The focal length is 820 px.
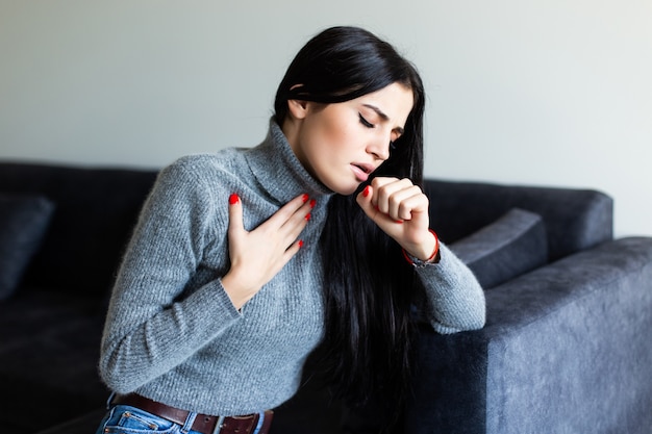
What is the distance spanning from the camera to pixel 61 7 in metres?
3.08

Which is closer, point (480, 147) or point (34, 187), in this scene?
point (480, 147)

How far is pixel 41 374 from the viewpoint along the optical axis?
206 centimetres

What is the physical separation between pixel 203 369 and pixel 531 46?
1272 millimetres

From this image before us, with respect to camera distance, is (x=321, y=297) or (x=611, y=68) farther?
(x=611, y=68)

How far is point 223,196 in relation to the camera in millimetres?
1306

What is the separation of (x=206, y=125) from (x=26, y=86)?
0.95 metres

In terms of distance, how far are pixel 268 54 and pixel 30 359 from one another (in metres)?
1.15

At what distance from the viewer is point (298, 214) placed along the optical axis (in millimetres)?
1391

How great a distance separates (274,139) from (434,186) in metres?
0.92

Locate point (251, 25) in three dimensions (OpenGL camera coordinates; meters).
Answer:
(-0.24, 0.61, -2.61)

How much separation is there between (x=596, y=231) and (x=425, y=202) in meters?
0.88

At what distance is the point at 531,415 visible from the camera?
4.51 feet

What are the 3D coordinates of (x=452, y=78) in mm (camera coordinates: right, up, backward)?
(346, 379, -2250)

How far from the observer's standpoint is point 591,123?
2090mm

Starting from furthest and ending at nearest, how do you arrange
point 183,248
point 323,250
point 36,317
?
point 36,317 → point 323,250 → point 183,248

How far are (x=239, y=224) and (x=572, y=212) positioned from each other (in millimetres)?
1003

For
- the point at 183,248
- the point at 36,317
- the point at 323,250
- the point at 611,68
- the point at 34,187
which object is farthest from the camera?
the point at 34,187

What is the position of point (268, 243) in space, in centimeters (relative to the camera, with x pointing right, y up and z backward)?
(-9, -4, -133)

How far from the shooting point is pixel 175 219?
124cm

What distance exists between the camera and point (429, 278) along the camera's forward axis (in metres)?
1.37

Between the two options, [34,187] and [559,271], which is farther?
[34,187]

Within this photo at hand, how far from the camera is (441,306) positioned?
134 cm
